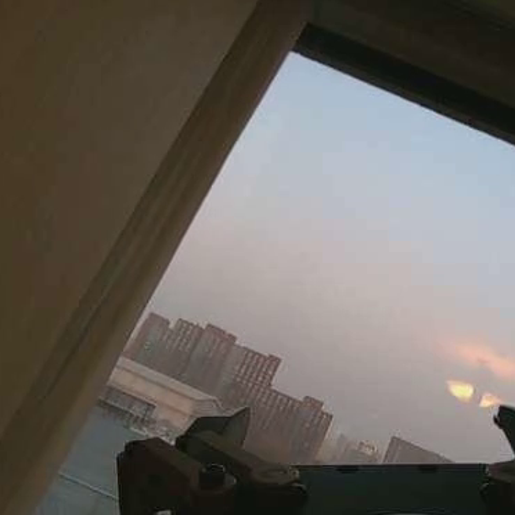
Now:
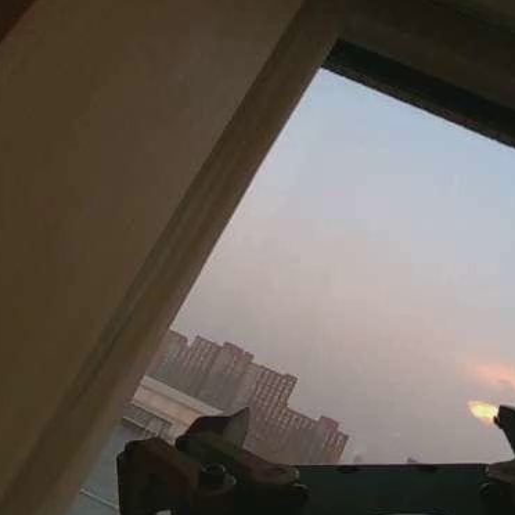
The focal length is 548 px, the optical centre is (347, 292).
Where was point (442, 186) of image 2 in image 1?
[415, 167]
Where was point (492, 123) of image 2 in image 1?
[464, 105]
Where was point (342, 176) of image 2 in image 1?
[316, 158]
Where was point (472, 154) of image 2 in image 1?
[445, 135]
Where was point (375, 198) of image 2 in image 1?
[349, 180]
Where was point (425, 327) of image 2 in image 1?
[399, 307]
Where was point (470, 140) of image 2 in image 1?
[442, 121]
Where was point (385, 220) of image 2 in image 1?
[359, 202]
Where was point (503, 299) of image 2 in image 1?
[475, 279]
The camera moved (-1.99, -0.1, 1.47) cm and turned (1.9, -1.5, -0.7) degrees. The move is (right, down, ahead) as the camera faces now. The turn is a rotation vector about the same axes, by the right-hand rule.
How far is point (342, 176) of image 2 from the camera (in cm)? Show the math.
In image 1: (316, 158)
Lens distortion: small
Without the rotation = (316, 158) rotated by (-1.9, 1.5, 0.7) degrees = (332, 177)
Shift in x = 332 - 342 = -10 px
Pixels from centre = 332 - 347 = -15 px
Depth = (focal length * move right - pixels from centre * move ahead) / shift = (548 * (-1.99) - (-15) * 1.47) / (-10) = (-1090.52 - (-22.05)) / (-10) = -1068.47 / (-10) = 106.8 cm
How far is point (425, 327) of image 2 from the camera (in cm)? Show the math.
In image 1: (399, 307)
Lens distortion: small
Without the rotation = (399, 307) rotated by (-1.9, 1.5, 0.7) degrees = (413, 326)
Shift in x = 413 - 425 = -12 px
Pixels from centre = 413 - 347 = 66 px
Depth = (focal length * move right - pixels from centre * move ahead) / shift = (548 * (-1.99) - 66 * 1.47) / (-12) = (-1090.52 - 97.02) / (-12) = -1187.54 / (-12) = 99.0 cm
